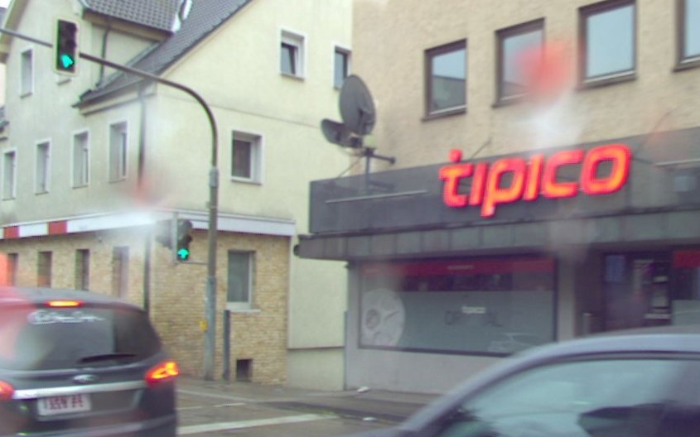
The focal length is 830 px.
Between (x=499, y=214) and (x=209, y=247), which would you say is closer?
(x=499, y=214)

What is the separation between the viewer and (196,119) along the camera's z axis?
66.7 feet

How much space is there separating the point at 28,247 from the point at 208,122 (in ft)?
26.0

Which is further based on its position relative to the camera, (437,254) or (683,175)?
(437,254)

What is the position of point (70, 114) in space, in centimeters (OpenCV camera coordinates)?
(-721, -260, 2313)

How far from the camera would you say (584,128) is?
1123 centimetres

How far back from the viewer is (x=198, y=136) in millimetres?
20281

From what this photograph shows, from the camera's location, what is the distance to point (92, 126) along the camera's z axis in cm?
2208

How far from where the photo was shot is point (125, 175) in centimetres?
2140

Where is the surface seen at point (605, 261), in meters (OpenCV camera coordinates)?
(3.70, 0.60, 11.59)

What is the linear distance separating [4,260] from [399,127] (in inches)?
657

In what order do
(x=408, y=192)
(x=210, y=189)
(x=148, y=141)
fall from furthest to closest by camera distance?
(x=148, y=141)
(x=210, y=189)
(x=408, y=192)

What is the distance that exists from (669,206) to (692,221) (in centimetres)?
74

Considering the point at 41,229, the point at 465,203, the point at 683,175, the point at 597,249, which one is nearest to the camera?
the point at 683,175

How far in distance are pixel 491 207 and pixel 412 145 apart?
10.2 ft

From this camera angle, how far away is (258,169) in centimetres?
2152

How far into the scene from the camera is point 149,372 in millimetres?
6104

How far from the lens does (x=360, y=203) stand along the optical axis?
42.7ft

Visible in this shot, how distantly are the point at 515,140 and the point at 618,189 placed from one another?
2.87m

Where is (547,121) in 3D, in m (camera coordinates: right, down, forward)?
(2.86, -1.36, 11.78)

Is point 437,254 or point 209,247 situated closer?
point 437,254

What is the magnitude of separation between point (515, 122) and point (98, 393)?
805cm

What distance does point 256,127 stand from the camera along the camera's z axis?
21355mm
